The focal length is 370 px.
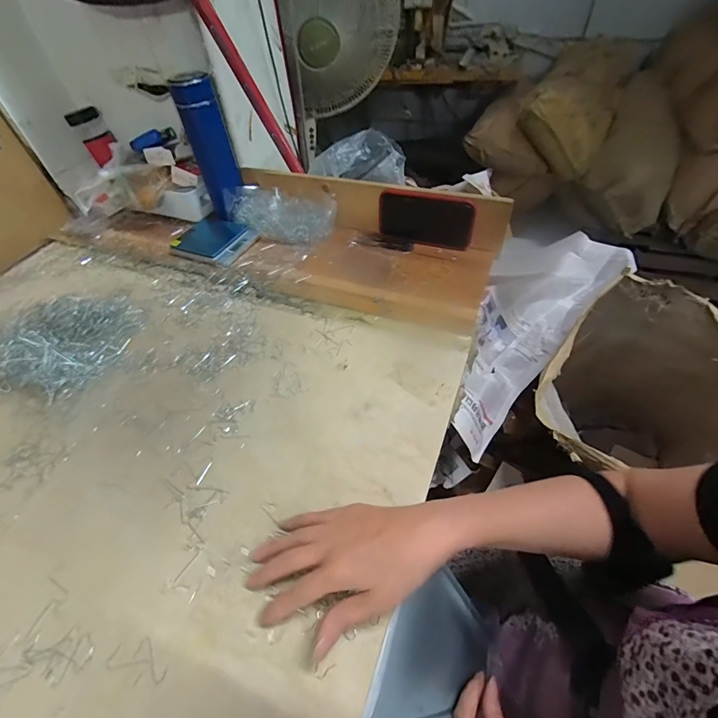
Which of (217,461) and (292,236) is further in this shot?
(292,236)

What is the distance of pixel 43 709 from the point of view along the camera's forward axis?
273 mm

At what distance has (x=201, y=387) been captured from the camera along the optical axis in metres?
0.46

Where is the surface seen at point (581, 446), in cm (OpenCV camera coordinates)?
(30.5, 12.1, 50.7)

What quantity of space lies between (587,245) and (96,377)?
85.2 cm

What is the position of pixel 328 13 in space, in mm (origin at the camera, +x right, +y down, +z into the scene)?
(-65, -732, 800)

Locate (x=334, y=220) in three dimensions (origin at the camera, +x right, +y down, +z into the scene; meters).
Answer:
(-0.043, -0.242, 0.655)

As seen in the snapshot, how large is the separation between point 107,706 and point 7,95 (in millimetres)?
845

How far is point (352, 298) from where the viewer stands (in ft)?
1.82

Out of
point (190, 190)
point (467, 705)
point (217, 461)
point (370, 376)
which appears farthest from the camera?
point (190, 190)

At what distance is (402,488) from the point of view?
0.36 m

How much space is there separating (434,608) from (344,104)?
1122 millimetres

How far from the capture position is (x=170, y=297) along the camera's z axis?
578mm

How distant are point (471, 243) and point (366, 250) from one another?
17.1 cm

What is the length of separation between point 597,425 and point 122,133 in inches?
48.86

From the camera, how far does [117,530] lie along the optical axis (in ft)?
1.16

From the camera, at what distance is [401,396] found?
0.44 m

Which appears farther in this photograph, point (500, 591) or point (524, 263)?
point (524, 263)

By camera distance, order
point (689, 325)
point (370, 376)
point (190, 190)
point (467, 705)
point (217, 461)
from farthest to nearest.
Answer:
1. point (190, 190)
2. point (689, 325)
3. point (370, 376)
4. point (217, 461)
5. point (467, 705)

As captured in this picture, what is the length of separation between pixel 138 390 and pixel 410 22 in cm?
166.9

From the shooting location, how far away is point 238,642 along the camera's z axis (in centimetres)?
29.1

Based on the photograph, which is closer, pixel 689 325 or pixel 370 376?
pixel 370 376

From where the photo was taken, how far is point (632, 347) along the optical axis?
0.73 metres
